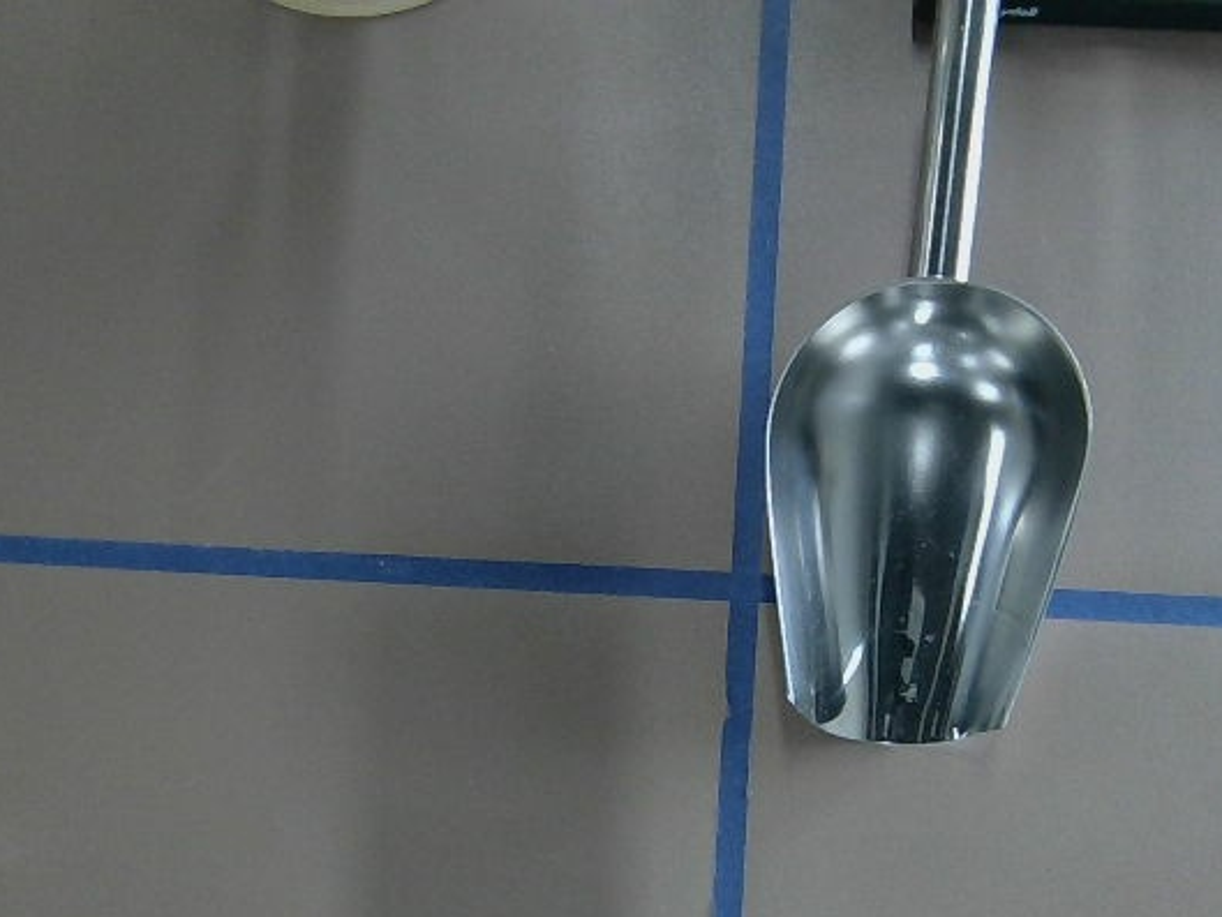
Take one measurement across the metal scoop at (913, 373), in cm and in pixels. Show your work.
Real size ~ 8.8 cm
Edge pixels: (784, 373), (1082, 373)
Size in pixels = 1082 - 784 = 298 px
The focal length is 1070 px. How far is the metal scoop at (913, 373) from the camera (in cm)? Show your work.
Distance = focal length * real size / size in pixels = 1070 * 8.8 / 298 = 31.6 cm
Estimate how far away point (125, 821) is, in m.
0.37
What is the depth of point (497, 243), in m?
0.38
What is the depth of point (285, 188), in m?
0.39
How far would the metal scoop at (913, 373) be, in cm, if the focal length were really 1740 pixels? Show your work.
Distance = focal length * real size / size in pixels = 1740 * 8.8 / 298 = 51.4 cm
